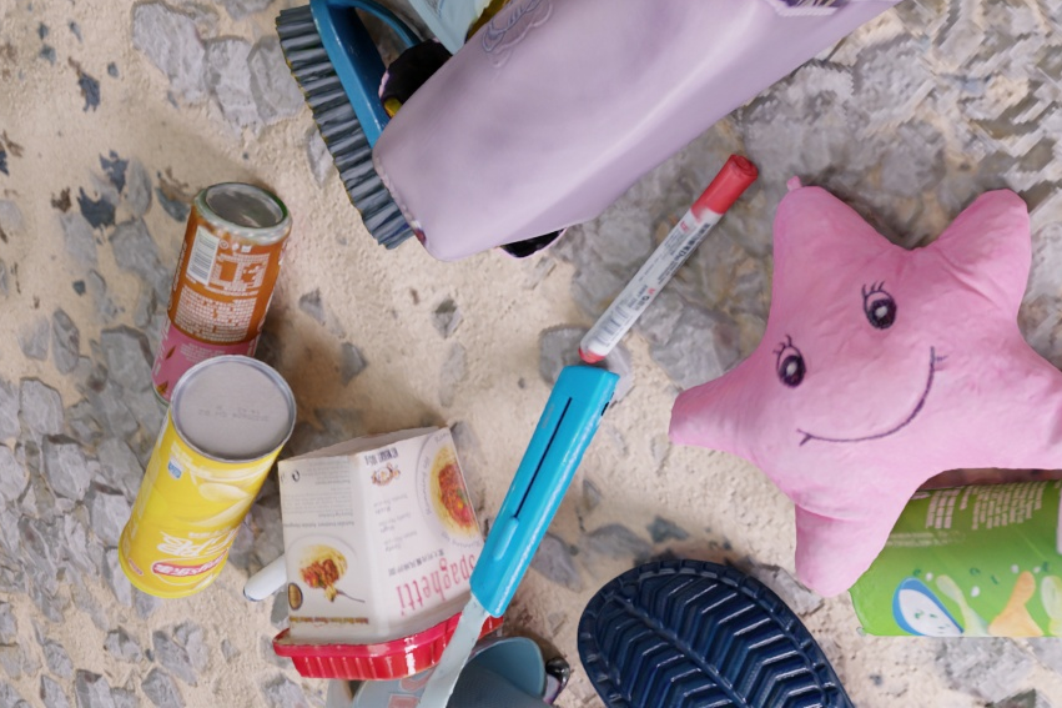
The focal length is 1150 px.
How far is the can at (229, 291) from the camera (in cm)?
70.7
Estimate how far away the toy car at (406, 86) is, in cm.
58.7
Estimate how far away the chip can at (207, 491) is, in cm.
72.0
